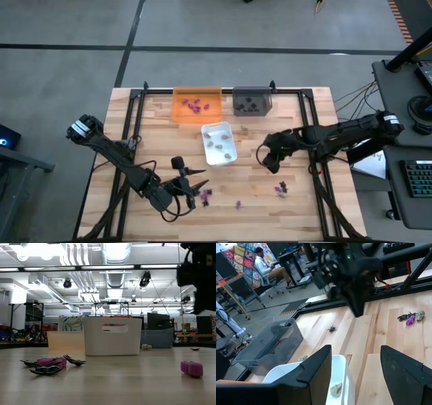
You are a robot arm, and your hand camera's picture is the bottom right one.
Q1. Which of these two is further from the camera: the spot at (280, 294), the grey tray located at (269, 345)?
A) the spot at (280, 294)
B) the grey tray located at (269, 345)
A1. A

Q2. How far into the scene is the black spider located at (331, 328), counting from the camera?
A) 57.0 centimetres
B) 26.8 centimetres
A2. A

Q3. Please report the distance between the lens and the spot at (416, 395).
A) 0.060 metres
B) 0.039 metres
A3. A

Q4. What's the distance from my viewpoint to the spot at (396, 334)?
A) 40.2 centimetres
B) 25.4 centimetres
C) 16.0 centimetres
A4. A

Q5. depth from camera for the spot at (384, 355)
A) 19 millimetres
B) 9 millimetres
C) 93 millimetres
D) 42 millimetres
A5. C

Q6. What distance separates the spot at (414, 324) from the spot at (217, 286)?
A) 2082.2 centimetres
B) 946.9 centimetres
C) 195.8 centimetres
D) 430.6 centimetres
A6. D

